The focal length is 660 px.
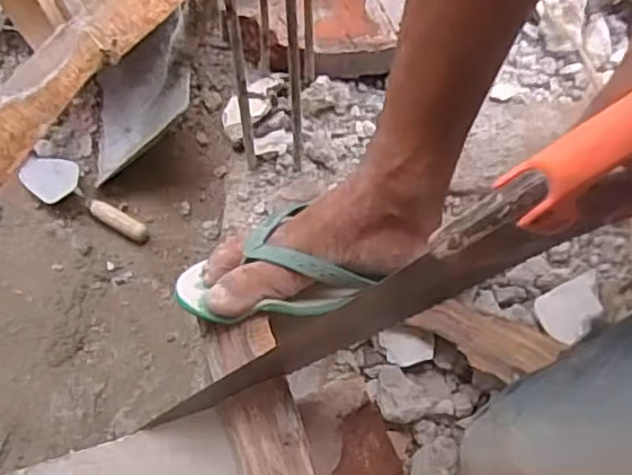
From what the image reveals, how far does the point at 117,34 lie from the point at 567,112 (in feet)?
1.447

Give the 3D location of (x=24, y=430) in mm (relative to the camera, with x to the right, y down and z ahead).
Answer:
(-461, 304, 997)

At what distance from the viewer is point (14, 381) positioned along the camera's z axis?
103.1cm

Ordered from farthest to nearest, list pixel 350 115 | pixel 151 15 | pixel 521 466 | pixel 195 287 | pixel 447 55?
pixel 350 115, pixel 151 15, pixel 195 287, pixel 447 55, pixel 521 466

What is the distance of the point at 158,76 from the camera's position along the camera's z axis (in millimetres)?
1182

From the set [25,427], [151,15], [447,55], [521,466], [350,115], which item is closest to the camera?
[521,466]

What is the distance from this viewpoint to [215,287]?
518mm

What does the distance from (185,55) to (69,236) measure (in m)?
0.366

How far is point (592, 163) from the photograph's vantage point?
0.336 metres

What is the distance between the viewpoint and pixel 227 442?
19.81 inches

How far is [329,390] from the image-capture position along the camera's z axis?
21.19 inches

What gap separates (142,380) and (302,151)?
567 millimetres

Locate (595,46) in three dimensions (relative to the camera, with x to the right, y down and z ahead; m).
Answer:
(0.294, -0.197, 0.740)

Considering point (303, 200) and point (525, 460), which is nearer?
point (525, 460)

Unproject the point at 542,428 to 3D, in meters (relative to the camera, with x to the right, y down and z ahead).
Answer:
(0.135, 0.115, 0.389)

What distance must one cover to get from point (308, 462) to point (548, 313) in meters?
0.286

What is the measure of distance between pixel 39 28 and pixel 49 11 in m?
0.133

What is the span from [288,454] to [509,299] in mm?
281

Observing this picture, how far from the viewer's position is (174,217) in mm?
1168

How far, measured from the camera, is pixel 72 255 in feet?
3.717

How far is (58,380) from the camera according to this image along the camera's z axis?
103.8cm

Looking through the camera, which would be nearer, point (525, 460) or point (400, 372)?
point (525, 460)

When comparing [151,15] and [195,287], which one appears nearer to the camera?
[195,287]
